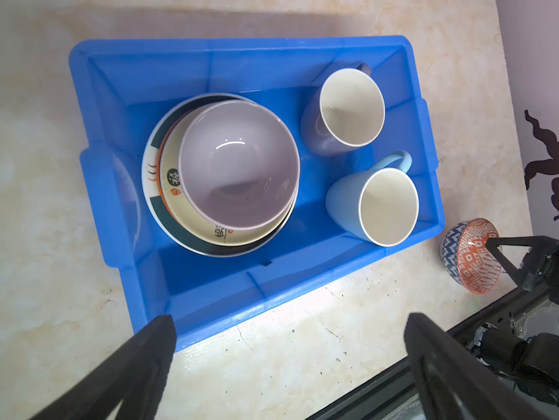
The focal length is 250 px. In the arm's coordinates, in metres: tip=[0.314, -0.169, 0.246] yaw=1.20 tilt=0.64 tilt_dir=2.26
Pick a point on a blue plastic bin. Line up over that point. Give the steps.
Blue plastic bin: at (134, 78)
Going straight down, the gripper lands at: (223, 255)
Gap right in the image: about -0.090 m
Gap up in the image: about 0.166 m
Image right, in the arm's axes = (cos(yaw), sin(yaw)) = (cos(1.20), sin(1.20)) = (0.362, 0.932)
Image up, in the arm's axes = (-sin(yaw), cos(yaw)) = (-0.932, 0.362)
Move = gap right * image right + gap up * image up = -0.090 * (0.362, 0.932) + 0.166 * (-0.932, 0.362) = (-0.187, -0.024) m
New position = tip + move = (0.314, -0.169) + (-0.187, -0.024) = (0.127, -0.193) m
Distance to move = sqrt((-0.187)^2 + (-0.024)^2) = 0.189 m
Lined up before moving (within 0.02 m)? 0.189 >= 0.02, so no
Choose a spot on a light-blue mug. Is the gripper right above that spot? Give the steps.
Light-blue mug: at (372, 203)
Going straight down, the gripper lands at: (223, 255)
Gap right in the image: about 0.189 m
Gap up in the image: about 0.057 m
Image right, in the arm's axes = (cos(yaw), sin(yaw)) = (cos(1.20), sin(1.20)) = (0.362, 0.932)
Image up, in the arm's axes = (-sin(yaw), cos(yaw)) = (-0.932, 0.362)
Move = gap right * image right + gap up * image up = 0.189 * (0.362, 0.932) + 0.057 * (-0.932, 0.362) = (0.015, 0.197) m
New position = tip + move = (0.314, -0.169) + (0.015, 0.197) = (0.329, 0.028) m
Distance to move = sqrt(0.015^2 + 0.197^2) = 0.198 m
Lined up (within 0.02 m)? 0.198 >= 0.02, so no
